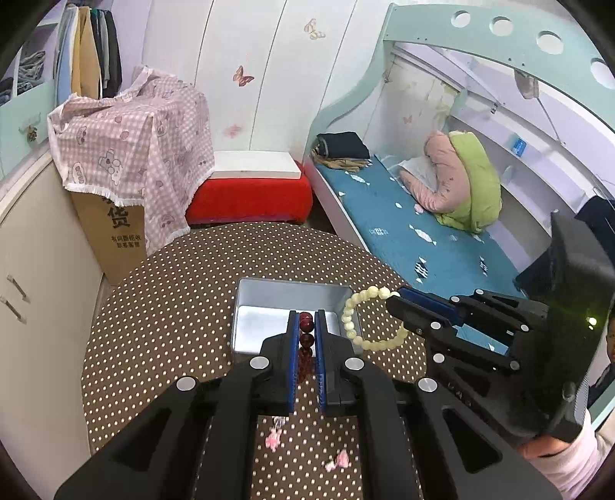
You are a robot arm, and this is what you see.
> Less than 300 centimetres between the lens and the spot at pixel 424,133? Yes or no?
yes
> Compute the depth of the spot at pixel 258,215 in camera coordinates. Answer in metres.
1.38
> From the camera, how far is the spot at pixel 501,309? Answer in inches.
6
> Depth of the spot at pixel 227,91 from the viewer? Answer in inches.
43
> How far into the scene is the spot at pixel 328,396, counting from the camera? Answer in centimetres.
7
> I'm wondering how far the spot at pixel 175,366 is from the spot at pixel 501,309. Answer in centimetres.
34
